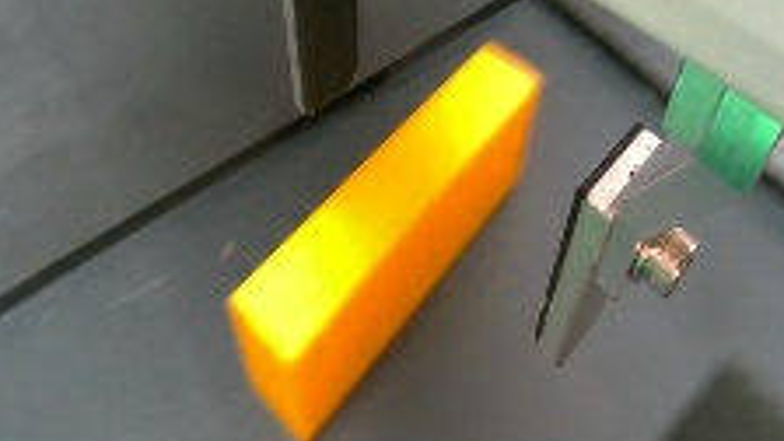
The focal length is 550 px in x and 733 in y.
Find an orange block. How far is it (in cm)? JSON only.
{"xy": [309, 320], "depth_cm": 18.2}
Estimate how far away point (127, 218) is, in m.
0.256
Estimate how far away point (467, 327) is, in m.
0.243
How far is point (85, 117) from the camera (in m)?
0.244
